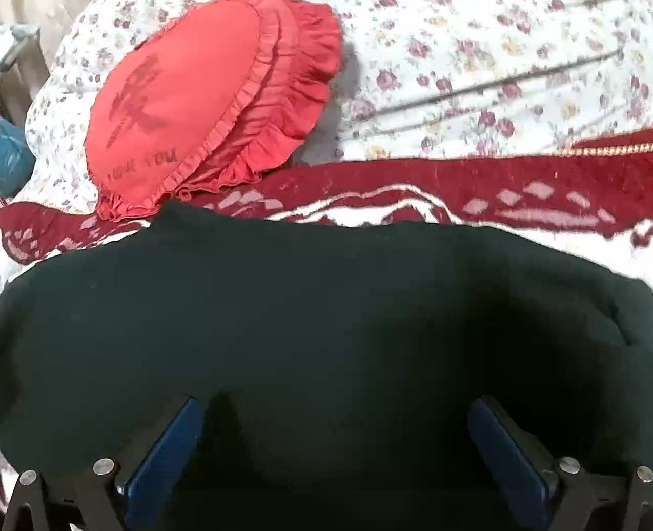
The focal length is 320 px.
Prompt: the camera and the spot at [279, 443] less than 0.05 meters apart?
Response: no

Prompt: depth of the spot at [183, 97]
Response: About 0.291 meters.

Prompt: Is the gap between the camera and the spot at [549, 125] smaller than 0.52 meters?
Response: yes

